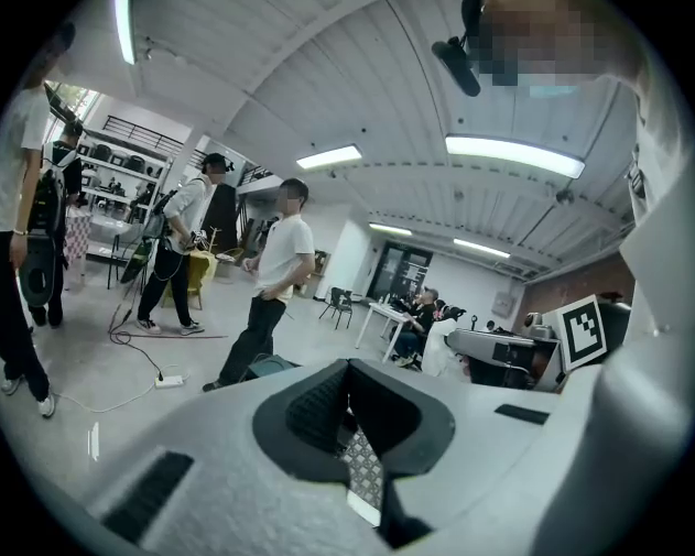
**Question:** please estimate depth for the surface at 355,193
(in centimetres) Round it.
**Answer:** 387 cm.

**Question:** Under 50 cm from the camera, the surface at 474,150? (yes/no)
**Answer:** No.

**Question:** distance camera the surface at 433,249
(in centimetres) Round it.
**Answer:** 477 cm.

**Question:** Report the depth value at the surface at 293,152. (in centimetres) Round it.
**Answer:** 280 cm.

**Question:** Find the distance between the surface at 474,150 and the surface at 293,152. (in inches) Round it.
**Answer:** 123 in.

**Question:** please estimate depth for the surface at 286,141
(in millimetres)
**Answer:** 2455 mm.

